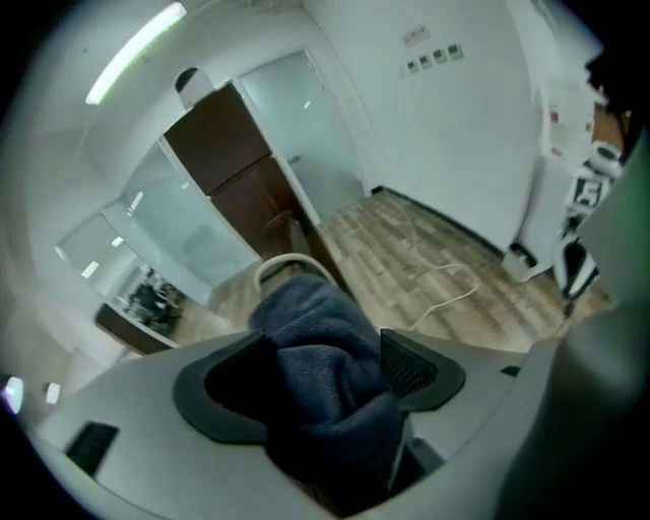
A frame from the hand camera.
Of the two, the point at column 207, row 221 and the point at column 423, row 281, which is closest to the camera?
The point at column 423, row 281.
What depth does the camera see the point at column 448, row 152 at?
2.8 feet.
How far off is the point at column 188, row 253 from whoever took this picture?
6.5 feet.
